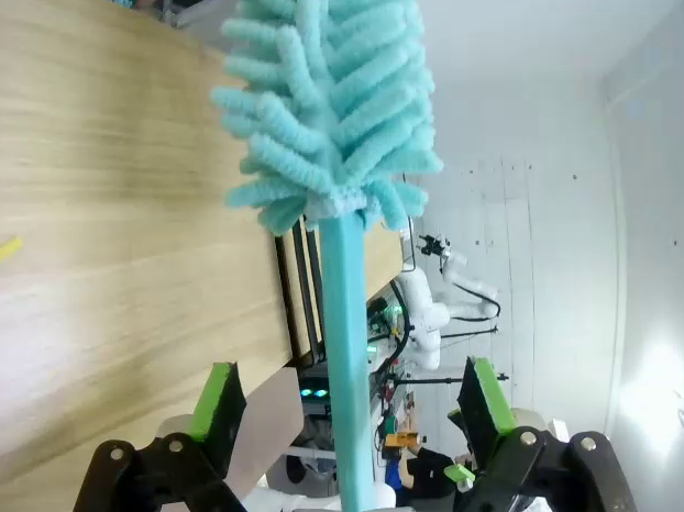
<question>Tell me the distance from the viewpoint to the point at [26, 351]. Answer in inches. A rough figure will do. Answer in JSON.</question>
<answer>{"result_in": 9}</answer>
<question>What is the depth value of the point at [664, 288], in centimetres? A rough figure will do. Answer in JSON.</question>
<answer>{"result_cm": 213}</answer>
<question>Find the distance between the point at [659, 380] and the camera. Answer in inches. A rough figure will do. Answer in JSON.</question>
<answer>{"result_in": 85}</answer>
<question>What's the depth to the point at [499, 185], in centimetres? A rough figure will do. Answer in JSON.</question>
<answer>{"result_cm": 310}</answer>
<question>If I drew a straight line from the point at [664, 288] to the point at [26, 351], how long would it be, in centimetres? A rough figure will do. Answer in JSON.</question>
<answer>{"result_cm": 313}</answer>
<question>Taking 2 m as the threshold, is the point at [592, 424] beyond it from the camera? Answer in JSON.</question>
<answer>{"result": true}</answer>
